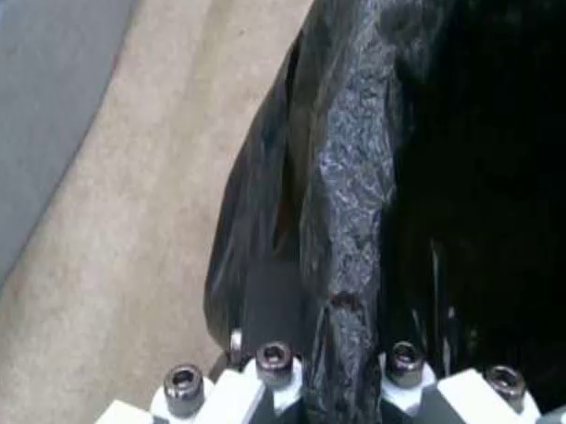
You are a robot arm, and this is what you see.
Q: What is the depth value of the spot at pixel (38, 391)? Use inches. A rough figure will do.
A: 18 inches.
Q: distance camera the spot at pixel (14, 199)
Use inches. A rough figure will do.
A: Somewhere near 20 inches.
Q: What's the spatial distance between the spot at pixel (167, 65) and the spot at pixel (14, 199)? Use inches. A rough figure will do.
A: Best guess: 11 inches.
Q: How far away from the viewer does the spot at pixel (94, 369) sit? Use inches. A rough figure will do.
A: I'd say 18 inches.
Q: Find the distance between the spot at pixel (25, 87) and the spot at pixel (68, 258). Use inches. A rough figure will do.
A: About 6 inches, straight-line.
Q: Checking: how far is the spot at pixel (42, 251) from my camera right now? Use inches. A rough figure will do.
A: That's 21 inches.
